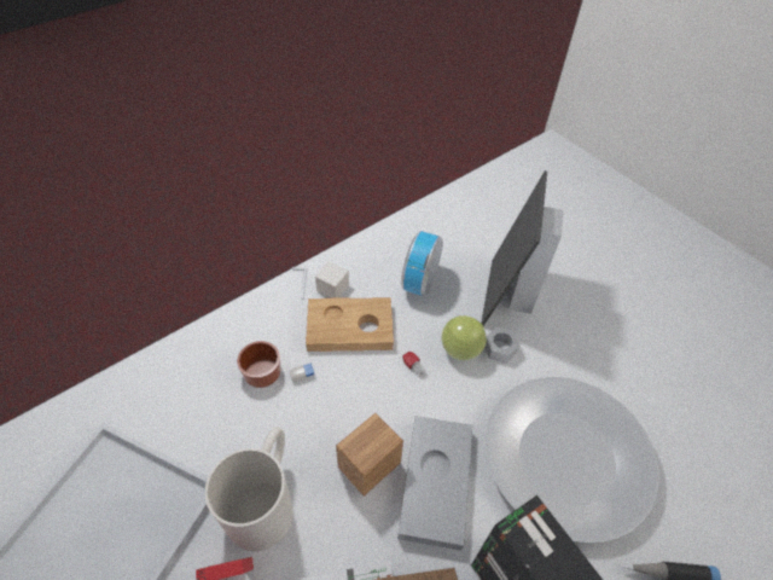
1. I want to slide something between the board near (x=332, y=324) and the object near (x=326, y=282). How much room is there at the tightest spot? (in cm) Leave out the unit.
0.8
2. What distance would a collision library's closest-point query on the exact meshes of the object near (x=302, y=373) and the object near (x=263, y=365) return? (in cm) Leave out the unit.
1.1
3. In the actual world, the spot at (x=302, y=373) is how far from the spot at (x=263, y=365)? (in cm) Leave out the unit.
5.4
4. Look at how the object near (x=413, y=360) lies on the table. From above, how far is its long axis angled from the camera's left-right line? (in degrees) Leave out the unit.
53
